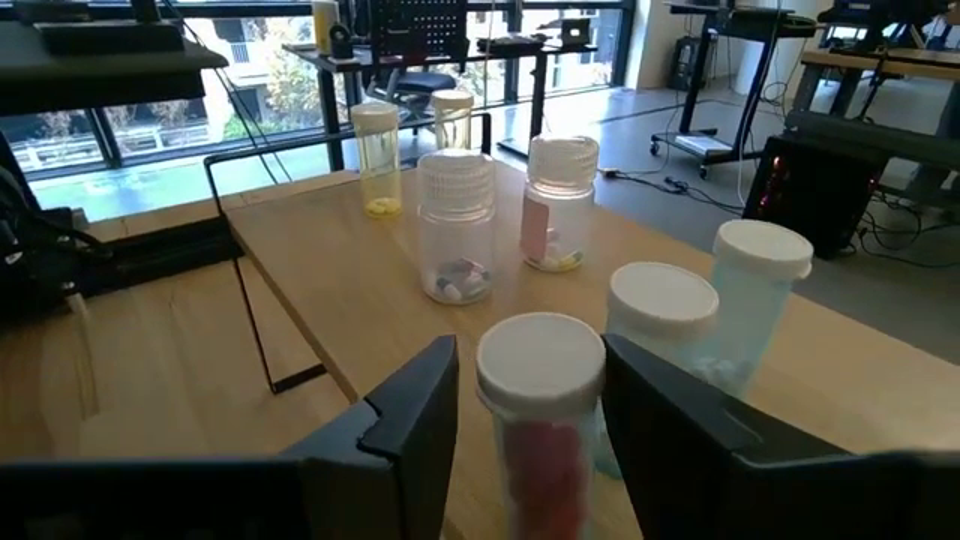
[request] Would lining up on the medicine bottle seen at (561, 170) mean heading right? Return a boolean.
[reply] true
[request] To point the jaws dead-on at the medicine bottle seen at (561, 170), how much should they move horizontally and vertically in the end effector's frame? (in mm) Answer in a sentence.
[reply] It's 22 mm to the right and 20 mm up in the gripper's frame.
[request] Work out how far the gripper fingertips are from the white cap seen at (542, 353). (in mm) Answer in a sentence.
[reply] The distance separating the white cap seen at (542, 353) from the fingertips is 11 mm.
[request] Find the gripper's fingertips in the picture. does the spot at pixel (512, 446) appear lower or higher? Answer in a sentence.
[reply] The spot at pixel (512, 446) is lower in the picture.
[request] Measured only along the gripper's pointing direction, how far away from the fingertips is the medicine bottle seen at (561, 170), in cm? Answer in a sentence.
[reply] To be level with the medicine bottle seen at (561, 170), the gripper must still advance 12.7 cm.
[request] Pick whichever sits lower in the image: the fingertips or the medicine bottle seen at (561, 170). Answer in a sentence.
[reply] In the image, the fingertips appear lower than the medicine bottle seen at (561, 170).
